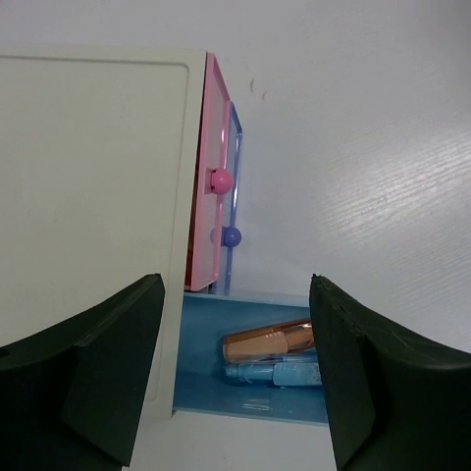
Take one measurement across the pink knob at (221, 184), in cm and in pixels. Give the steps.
Real size ≈ 1.9 cm
Endpoints: (221, 168), (221, 194)
Size in the image = 194 - 168 = 26 px
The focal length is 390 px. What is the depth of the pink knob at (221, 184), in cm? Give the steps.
Depth = focal length × real size / size in the image = 390 × 1.9 / 26 = 28.5 cm
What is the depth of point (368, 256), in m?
0.38
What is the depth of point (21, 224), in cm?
24.8
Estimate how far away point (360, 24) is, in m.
0.39
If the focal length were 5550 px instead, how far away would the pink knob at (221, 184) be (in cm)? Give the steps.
Depth = focal length × real size / size in the image = 5550 × 1.9 / 26 = 405.6 cm
